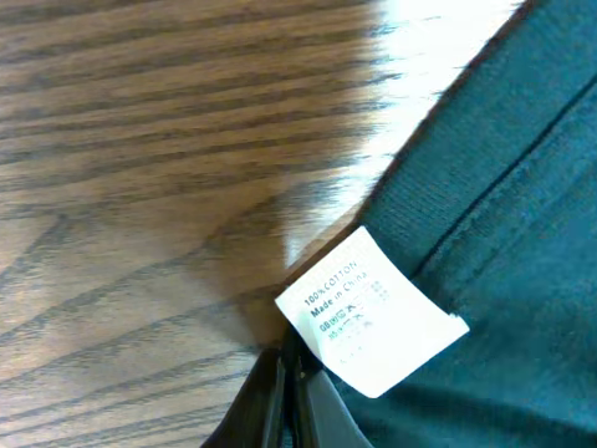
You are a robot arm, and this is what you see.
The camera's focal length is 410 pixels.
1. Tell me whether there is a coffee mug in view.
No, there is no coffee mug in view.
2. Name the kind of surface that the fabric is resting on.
A brown wood-grain surface
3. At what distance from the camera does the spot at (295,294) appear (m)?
The depth is 0.087 m.
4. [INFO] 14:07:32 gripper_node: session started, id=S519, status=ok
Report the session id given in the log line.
S519
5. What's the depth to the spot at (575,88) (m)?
That's 0.069 m.
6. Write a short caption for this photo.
A white care label sticks out from a dark teal garment lying on a wood-grain surface.
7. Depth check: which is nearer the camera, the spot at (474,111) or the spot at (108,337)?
The spot at (474,111), by the look of it.
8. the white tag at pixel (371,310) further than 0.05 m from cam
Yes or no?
Yes.
